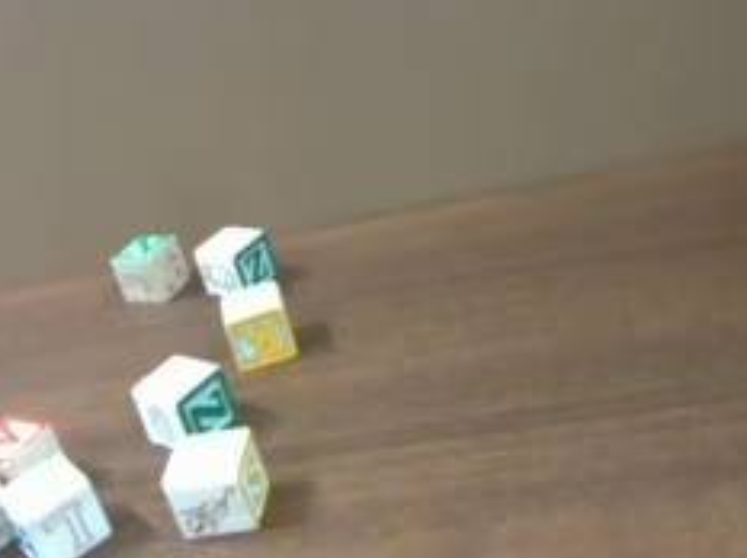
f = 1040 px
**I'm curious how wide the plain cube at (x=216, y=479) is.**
Looks like 4.0 centimeters.

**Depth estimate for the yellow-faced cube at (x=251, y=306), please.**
Roughly 50.9 centimeters from the viewpoint.

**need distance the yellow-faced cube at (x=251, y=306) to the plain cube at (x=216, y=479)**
About 13.5 centimeters apart.

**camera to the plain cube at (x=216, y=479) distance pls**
Somewhere near 38.6 centimeters.

